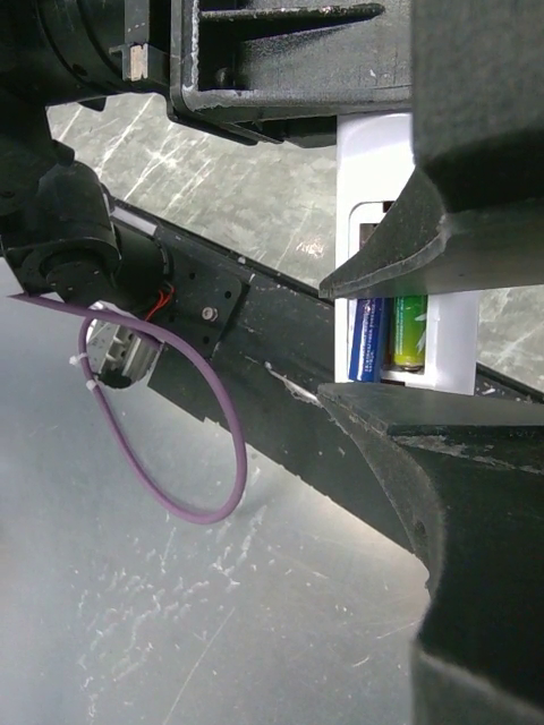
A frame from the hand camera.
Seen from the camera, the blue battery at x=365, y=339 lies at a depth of 14.7cm.
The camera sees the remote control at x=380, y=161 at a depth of 13.7cm.
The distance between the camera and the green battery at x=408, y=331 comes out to 14.6cm.
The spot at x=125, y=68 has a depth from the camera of 13.4cm.
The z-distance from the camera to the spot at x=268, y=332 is 37.7cm.
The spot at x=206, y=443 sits 39.0cm from the camera.
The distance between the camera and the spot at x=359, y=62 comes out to 12.4cm.
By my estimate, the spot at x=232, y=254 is 40.0cm from the camera.
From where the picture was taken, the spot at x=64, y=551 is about 44.8cm away.
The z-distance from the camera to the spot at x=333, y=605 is 33.7cm.
